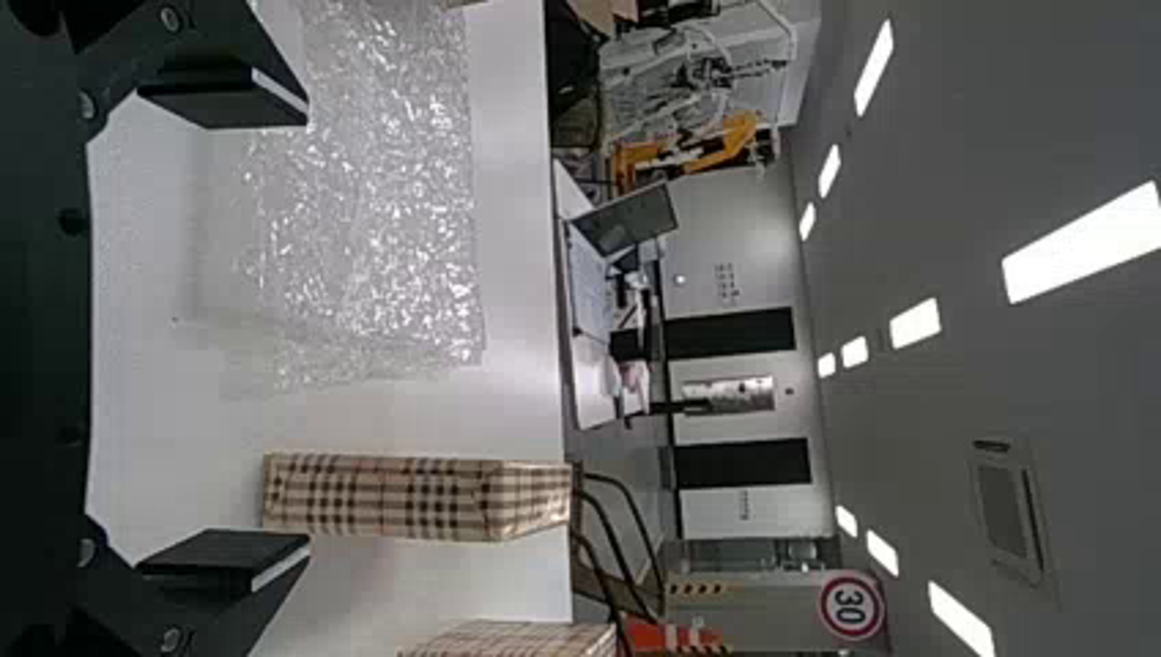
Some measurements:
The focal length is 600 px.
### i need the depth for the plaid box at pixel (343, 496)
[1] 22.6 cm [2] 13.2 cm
[1]

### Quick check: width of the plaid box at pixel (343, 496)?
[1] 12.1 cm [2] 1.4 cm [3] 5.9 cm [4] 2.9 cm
[4]

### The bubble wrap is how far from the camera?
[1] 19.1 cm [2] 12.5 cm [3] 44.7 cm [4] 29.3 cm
[4]

